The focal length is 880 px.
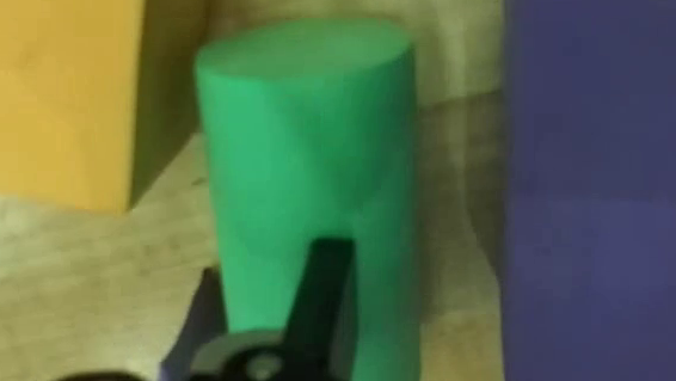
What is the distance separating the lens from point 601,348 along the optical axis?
14.5 cm

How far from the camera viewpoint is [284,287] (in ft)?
0.50

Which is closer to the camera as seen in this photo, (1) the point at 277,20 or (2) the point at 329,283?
(2) the point at 329,283

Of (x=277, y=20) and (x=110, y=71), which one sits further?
(x=277, y=20)

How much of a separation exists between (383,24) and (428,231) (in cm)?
4.7

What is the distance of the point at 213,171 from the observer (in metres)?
0.15

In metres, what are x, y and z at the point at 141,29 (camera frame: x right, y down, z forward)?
(-0.030, -0.025, 0.138)

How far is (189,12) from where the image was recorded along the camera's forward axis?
0.521ft

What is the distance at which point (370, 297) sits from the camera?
156 mm

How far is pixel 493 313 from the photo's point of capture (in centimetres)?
19.2

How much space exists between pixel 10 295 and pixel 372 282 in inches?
3.75

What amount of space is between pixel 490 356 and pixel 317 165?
3.09 inches

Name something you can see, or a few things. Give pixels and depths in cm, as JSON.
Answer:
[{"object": "purple rectangular block", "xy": [622, 180], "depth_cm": 13.2}, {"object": "green cylinder", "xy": [314, 167], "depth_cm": 14.3}]

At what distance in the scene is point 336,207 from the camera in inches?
5.78

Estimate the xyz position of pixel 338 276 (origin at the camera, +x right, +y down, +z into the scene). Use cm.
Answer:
(0.0, 1.4, 14.0)

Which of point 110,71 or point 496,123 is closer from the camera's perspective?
point 110,71

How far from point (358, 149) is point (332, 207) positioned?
11mm

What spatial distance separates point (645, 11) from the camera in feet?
0.40
